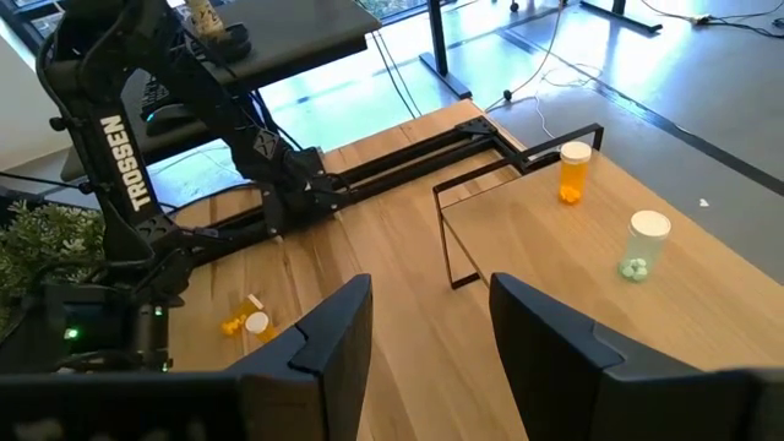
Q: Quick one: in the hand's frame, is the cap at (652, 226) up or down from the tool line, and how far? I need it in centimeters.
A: It's 5 cm down in the gripper's frame.
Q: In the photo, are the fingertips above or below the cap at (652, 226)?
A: The fingertips appear below the cap at (652, 226) in the photo.
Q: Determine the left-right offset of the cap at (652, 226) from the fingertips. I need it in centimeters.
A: Looks like 18 cm right.
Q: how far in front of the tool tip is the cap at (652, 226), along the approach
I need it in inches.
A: 7 in.
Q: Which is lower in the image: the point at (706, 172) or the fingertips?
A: The fingertips are lower in the image.
